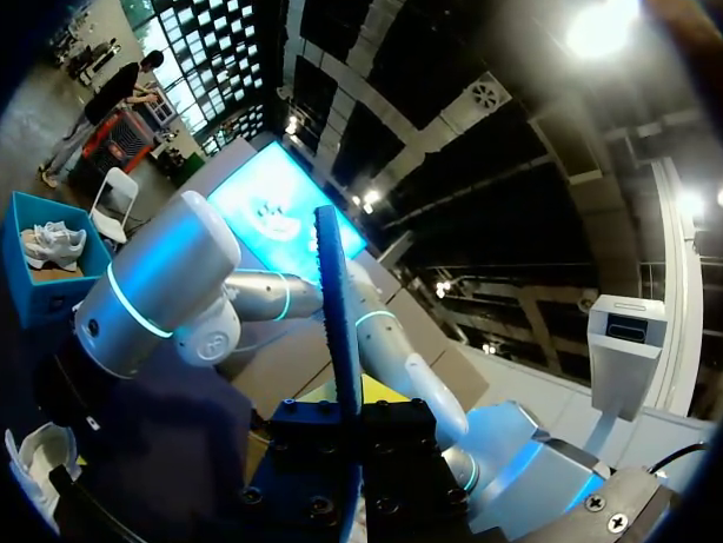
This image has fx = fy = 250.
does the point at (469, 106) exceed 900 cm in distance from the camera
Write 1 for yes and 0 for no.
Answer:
0
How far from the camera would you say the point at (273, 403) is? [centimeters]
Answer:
192.9 cm
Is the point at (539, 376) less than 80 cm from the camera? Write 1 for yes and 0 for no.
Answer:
0
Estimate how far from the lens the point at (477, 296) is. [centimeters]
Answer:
665.3 cm
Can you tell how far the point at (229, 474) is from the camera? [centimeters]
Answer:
42.1 cm
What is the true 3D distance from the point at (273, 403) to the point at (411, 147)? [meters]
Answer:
5.545 m
